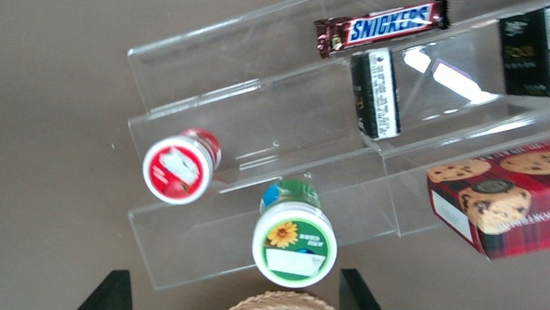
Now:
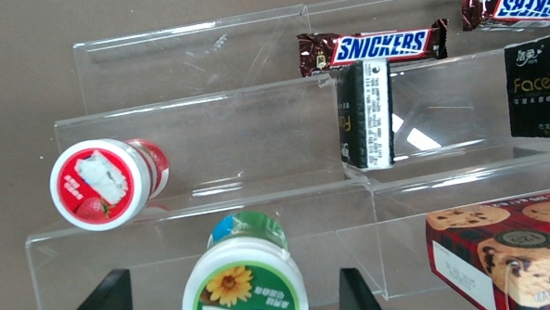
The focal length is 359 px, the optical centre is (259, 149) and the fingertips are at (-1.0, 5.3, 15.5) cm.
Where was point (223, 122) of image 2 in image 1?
[260, 107]
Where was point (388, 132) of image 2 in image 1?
[393, 107]
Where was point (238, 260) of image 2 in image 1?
[287, 218]
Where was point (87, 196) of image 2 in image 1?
[171, 180]
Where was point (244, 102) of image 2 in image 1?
[275, 90]
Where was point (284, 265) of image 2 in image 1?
[318, 219]
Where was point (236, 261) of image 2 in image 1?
[285, 219]
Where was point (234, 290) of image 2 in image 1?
[286, 238]
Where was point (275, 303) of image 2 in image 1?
[313, 244]
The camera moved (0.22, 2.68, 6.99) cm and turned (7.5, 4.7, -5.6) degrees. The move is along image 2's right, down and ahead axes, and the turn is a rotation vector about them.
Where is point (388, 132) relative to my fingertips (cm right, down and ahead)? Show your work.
In image 1: (393, 107)
Lens distortion: small
Corrected for the turn = (393, 107) rotated by (-7.5, -4.7, 5.6) degrees = (361, 166)
Parallax in y = 166 - 132 = 34 px
Pixels from centre = 166 - 149 = 17 px
Depth = (focal length * move down - pixels from centre * move ahead) / parallax = (359 * 2.68 - 17 * 6.99) / 34 = (962.12 - 118.83) / 34 = 843.29 / 34 = 24.8 cm
Right of the camera = (x - centre x) * depth / focal length = (388 - 259) * 24.8 / 359 = 8.9 cm
Down from the camera = (y - centre y) * depth / focal length = (132 - 149) * 24.8 / 359 = -1.2 cm
Offset = (right, down, depth) - fingertips = (8.9, -1.2, 24.8) - (-1.0, 5.3, 15.5) = (9.9, -6.5, 9.3) cm
Is that point where the fingertips would close? no
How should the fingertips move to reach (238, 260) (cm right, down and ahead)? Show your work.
In image 1: (287, 218)
Lens distortion: small, but there's too little parallax to triangulate reliably
Estimated depth ≈ 15.0 cm
Right of the camera = (x - centre x) * depth / focal length = (238 - 259) * 15.0 / 359 = -0.9 cm
Down from the camera = (y - centre y) * depth / focal length = (260 - 149) * 15.0 / 359 = 4.6 cm
Offset = (right, down, depth) - fingertips = (-0.9, 4.6, 15.0) - (-1.0, 5.3, 15.5) = (0.1, -0.7, -0.5) cm
Is that point where the fingertips would close? yes
